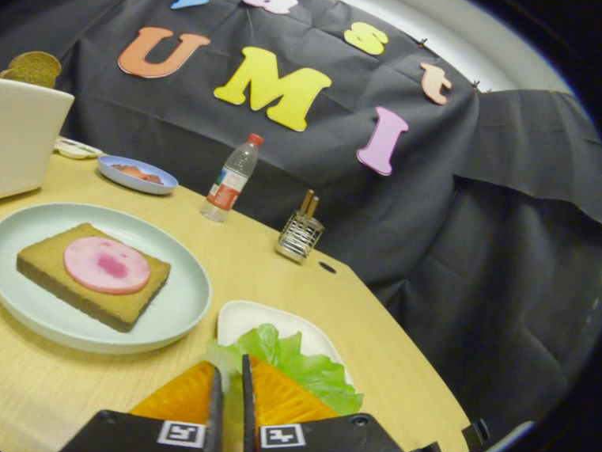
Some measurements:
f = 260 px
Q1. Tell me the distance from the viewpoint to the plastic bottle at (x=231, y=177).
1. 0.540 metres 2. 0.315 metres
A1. 1.

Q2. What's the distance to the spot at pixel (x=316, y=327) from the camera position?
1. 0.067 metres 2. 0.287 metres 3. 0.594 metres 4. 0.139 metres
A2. 2.

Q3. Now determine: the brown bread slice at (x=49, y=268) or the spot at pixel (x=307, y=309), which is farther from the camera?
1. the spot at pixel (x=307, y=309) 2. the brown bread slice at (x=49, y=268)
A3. 1.

